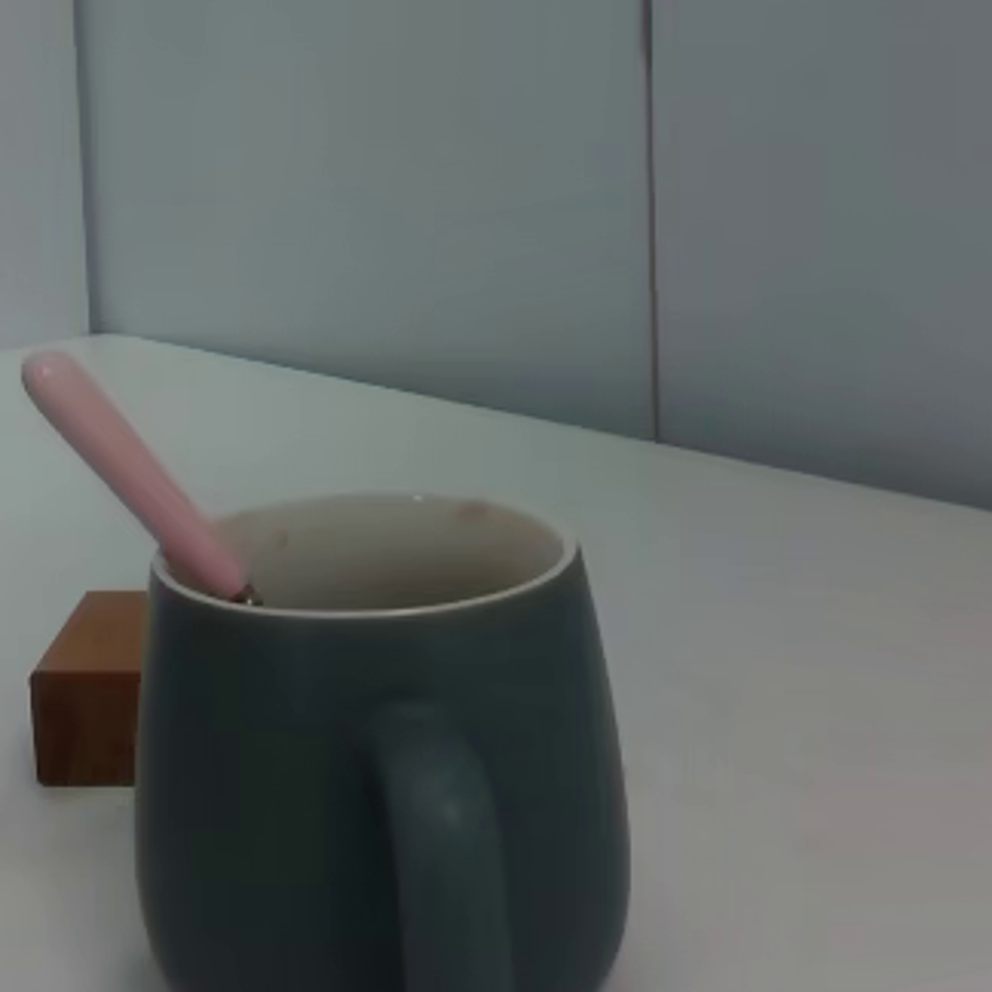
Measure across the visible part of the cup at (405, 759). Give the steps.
Real span ≈ 8.6 cm
Edge pixels: (136, 759), (623, 759)
Span in the image = 623 - 136 = 487 px
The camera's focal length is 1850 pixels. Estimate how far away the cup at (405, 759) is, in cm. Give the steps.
Depth = focal length × real span / span in the image = 1850 × 8.6 / 487 = 32.7 cm
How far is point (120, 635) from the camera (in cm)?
46.9
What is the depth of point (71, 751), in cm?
45.4
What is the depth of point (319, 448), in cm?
78.0
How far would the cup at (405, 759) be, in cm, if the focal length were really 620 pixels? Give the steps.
Depth = focal length × real span / span in the image = 620 × 8.6 / 487 = 10.9 cm
